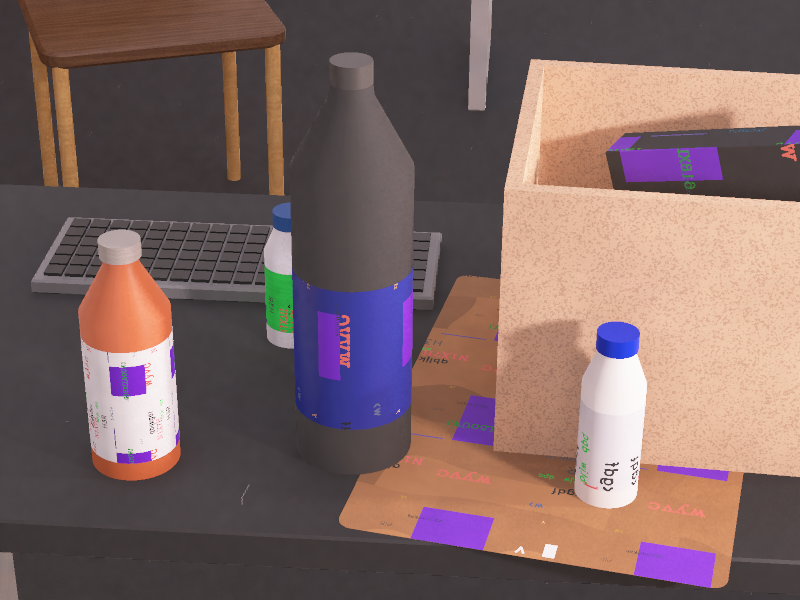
depth to the bottle at column 352, row 279:
1.17 m
real distance the bottle at column 352, row 279 to the spot at pixel column 296, row 350:
0.09 m
the spot at pixel column 713, row 106 camera depth:
1.39 m
